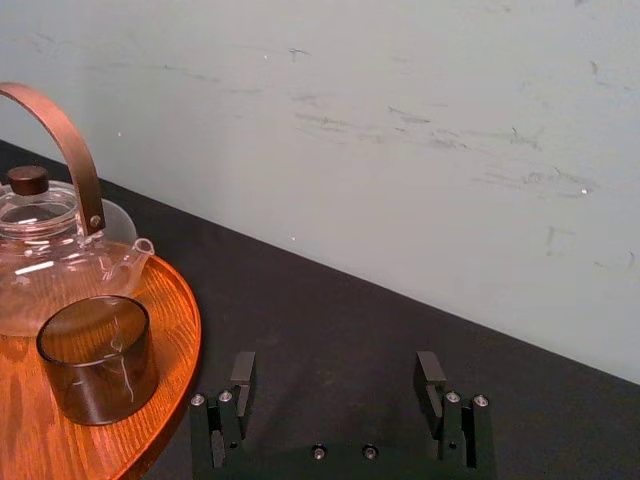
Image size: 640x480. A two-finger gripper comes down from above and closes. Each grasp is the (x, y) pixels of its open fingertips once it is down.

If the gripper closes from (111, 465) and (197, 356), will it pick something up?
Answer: No

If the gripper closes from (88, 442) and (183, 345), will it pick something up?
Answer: No

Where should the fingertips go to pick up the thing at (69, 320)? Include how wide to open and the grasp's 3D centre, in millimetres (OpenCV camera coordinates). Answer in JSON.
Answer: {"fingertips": [[25, 382], [167, 338]], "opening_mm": 87, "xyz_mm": [-152, 77, 269]}

